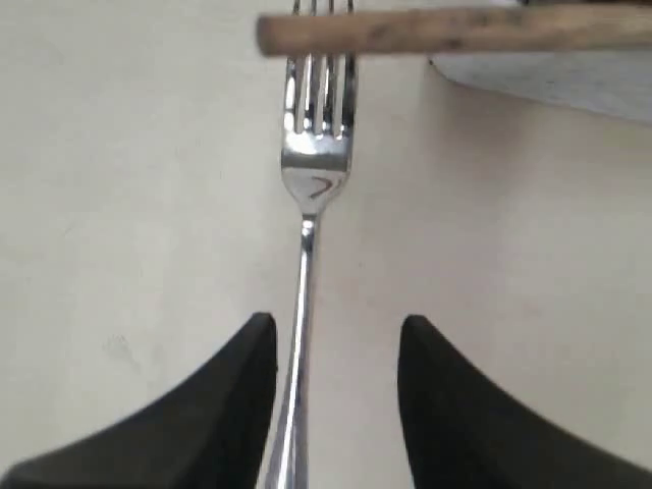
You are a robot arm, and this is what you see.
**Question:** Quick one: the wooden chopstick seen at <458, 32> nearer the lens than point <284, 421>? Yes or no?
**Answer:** Yes.

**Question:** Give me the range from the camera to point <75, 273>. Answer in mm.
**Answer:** Approx. 189 mm.

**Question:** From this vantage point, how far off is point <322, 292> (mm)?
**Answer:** Approx. 186 mm.

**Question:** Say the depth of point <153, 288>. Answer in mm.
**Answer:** Approx. 188 mm.

